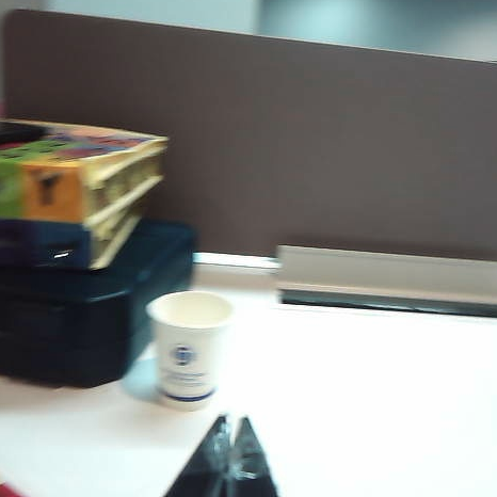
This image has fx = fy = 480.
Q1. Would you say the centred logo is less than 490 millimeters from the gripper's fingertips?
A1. yes

